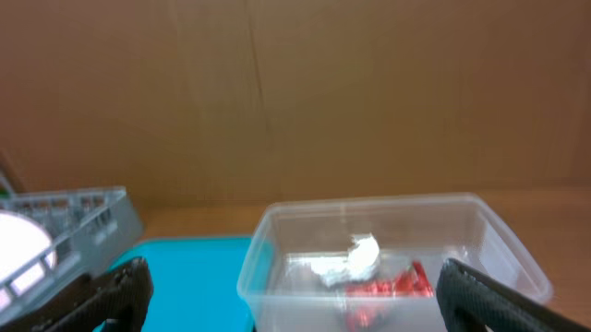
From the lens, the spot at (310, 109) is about 622 mm away.
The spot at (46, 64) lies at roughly 663 mm from the camera.
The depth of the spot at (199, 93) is 640 mm.
